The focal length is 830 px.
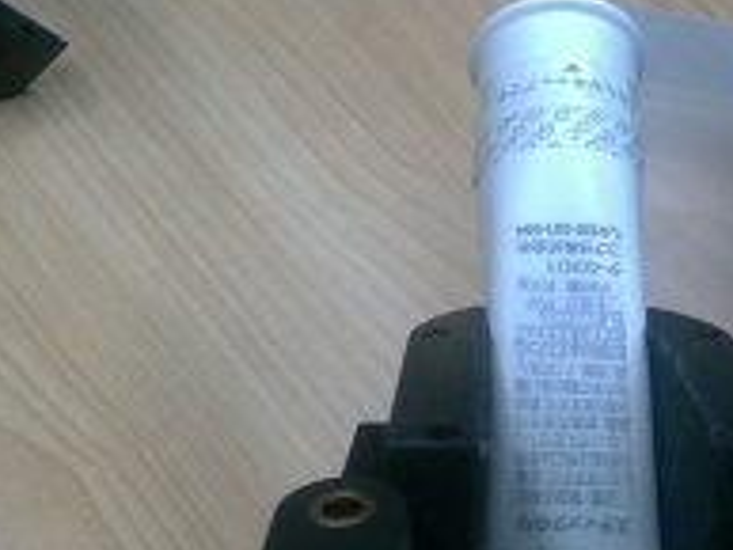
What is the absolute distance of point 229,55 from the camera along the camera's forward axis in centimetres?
27.0

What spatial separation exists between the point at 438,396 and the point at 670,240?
0.18m

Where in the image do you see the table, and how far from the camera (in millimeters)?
(58, 328), 204 millimeters

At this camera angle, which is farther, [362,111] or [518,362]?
[362,111]

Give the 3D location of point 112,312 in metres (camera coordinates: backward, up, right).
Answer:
(-0.208, -0.010, -0.060)

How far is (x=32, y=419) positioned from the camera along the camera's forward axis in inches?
7.46

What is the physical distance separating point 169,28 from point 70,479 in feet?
0.50

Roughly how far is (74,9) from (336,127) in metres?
0.09

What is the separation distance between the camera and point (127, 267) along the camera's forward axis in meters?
0.22

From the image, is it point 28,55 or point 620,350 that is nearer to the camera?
point 620,350

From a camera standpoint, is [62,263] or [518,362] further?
[62,263]

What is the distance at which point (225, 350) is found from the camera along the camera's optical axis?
8.03 inches

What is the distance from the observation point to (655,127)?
254 mm

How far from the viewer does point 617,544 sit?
0.08 metres

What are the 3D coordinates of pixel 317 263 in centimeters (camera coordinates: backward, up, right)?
(-22.2, 0.3, -1.2)

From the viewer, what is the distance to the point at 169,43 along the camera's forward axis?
0.27 metres

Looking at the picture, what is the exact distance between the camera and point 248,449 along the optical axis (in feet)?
0.62

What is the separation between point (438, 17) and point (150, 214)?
0.13m
